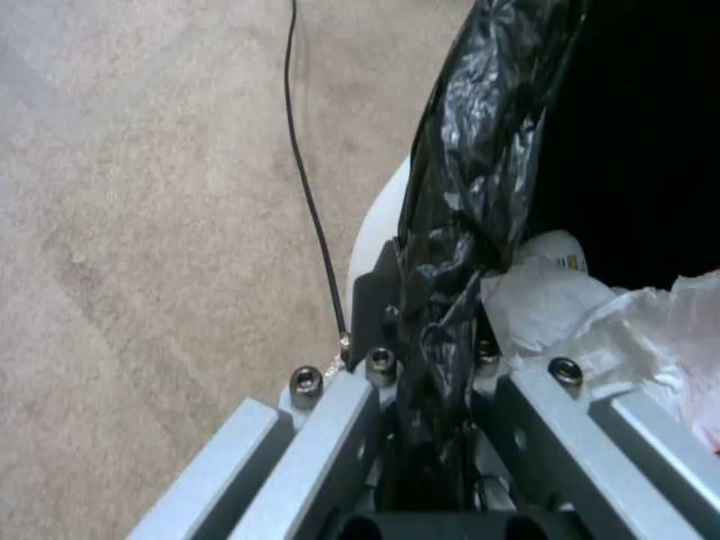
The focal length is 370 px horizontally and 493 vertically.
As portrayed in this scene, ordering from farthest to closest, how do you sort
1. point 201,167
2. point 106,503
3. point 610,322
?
1. point 201,167
2. point 106,503
3. point 610,322

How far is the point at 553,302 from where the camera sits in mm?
176

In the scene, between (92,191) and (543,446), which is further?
(92,191)

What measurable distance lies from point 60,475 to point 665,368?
46.4cm

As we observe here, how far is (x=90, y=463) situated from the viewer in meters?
0.34

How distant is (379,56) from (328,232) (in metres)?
0.25

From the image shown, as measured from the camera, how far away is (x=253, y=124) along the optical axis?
49.7cm

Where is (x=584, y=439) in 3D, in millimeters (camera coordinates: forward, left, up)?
(75, -47, -26)

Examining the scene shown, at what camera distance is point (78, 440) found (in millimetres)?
348

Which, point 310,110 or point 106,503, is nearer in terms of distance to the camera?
point 106,503

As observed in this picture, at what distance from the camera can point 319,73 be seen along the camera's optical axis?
1.767 feet

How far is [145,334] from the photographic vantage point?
38.5 centimetres

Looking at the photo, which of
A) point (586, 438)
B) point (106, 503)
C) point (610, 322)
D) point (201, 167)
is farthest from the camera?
point (201, 167)

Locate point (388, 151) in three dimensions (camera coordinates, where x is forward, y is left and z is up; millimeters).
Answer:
(476, -39, 118)

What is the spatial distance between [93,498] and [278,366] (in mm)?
185

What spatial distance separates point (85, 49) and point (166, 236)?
1.345ft

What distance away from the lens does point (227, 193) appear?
0.45 meters

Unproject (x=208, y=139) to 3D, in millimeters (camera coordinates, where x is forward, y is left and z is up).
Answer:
(492, 204, 135)

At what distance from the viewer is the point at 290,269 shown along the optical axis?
412 millimetres

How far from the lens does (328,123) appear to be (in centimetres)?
49.9

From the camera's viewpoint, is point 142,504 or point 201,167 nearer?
point 142,504

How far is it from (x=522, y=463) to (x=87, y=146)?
25.04 inches

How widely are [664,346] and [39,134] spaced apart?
0.76m
